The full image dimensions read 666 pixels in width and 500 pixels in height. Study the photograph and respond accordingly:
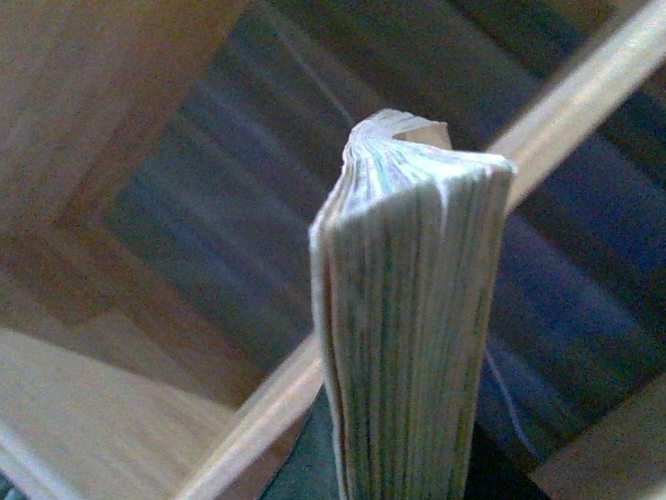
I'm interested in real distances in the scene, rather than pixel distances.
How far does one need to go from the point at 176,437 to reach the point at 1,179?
29.4cm

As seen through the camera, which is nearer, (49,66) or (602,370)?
(49,66)

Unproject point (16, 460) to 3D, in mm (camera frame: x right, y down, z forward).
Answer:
(-246, 164, 347)

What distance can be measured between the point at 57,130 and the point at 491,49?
0.488 metres

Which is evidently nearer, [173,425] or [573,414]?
[173,425]

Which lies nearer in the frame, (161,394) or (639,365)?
(161,394)

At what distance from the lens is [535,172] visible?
0.718 ft

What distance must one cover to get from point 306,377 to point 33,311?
32.8cm

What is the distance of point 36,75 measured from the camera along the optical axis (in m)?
0.353

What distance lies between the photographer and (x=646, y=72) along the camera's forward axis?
0.191 meters

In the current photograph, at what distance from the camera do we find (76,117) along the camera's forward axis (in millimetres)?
430

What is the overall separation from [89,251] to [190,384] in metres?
0.215

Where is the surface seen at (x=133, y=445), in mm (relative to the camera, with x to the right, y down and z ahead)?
(-180, 177, 405)

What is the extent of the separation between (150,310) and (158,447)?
0.191 m

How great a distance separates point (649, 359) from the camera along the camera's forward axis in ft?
1.894

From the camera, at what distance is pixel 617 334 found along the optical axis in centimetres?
57.8

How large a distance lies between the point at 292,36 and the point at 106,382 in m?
0.475

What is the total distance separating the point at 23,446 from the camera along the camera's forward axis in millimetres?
347

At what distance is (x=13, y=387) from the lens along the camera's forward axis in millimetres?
373

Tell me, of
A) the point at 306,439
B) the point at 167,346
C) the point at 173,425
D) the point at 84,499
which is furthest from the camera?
the point at 167,346

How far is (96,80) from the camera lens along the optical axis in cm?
41.1

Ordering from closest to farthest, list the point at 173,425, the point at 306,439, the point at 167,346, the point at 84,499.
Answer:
the point at 306,439 < the point at 84,499 < the point at 173,425 < the point at 167,346

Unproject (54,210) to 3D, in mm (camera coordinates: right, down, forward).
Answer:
(-322, -45, 521)
